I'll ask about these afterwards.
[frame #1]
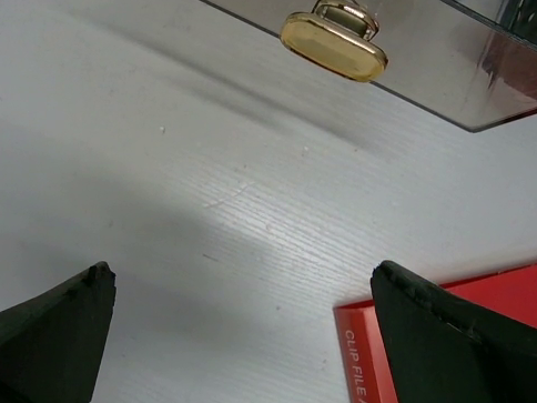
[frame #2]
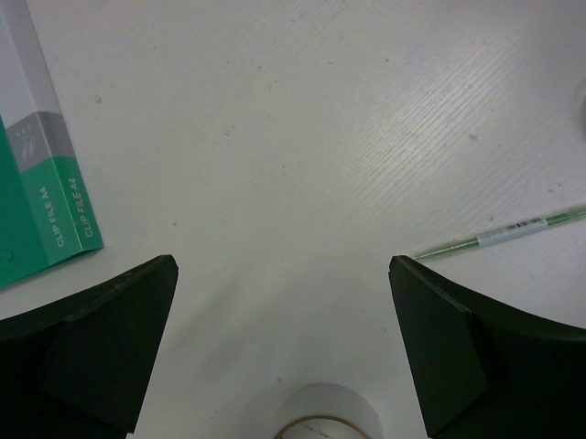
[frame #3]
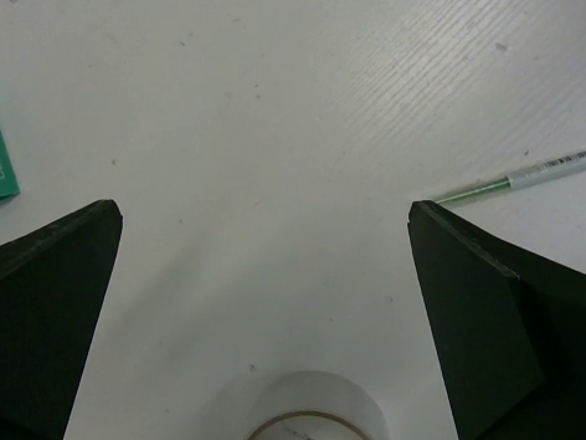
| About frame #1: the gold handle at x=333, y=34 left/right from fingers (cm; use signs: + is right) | 3.1 |
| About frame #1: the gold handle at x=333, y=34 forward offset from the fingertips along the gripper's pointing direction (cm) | 5.5 |
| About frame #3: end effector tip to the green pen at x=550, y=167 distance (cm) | 19.2 |
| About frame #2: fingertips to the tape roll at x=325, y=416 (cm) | 14.2 |
